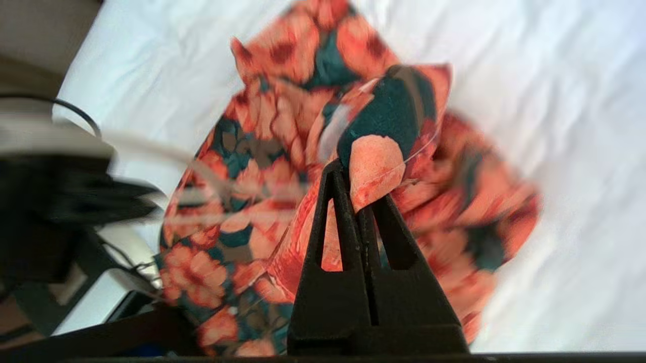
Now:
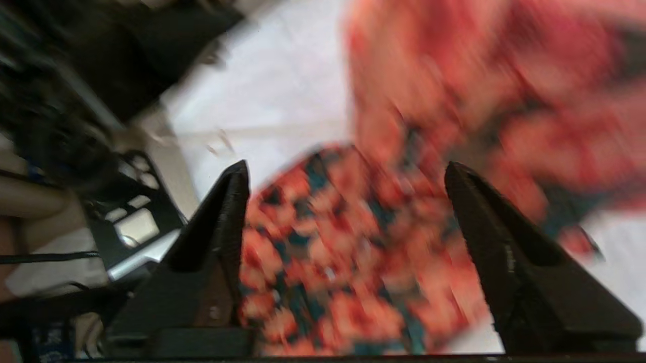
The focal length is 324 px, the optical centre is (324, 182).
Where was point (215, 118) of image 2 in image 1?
[106, 127]
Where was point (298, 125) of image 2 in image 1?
[195, 101]
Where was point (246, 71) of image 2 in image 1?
[118, 57]
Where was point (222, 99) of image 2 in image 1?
[106, 102]
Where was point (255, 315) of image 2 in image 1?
[218, 337]
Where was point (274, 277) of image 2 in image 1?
[224, 288]
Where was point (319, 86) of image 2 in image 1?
[203, 43]
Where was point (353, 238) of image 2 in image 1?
[293, 216]
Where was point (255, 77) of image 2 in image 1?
[131, 61]
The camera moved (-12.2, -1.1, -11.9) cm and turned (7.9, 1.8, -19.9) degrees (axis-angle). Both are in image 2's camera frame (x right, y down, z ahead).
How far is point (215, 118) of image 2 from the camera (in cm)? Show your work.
Same point in image 1: (106, 127)
Lens distortion: small
Corrected for the turn = (106, 127) rotated by (-7.9, -1.8, 19.9) degrees = (122, 99)
Disparity in x = 122 - 215 = -93 px
Pixels from centre = 122 - 324 = -202 px
Depth = (focal length · move right - pixels from centre · move ahead) / disparity = (324 · (-12.2) - (-202) · (-11.9)) / (-93) = (-3952.8 - 2403.8) / (-93) = -6356.6 / (-93) = 68.4 cm
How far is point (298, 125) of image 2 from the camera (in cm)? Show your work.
Same point in image 1: (195, 101)
Lens distortion: small
Corrected for the turn = (195, 101) rotated by (-7.9, -1.8, 19.9) degrees = (215, 106)
Disparity in x = 215 - 298 = -83 px
Pixels from centre = 215 - 324 = -109 px
Depth = (focal length · move right - pixels from centre · move ahead) / disparity = (324 · (-12.2) - (-109) · (-11.9)) / (-83) = (-3952.8 - 1297.1) / (-83) = -5249.9 / (-83) = 63.3 cm
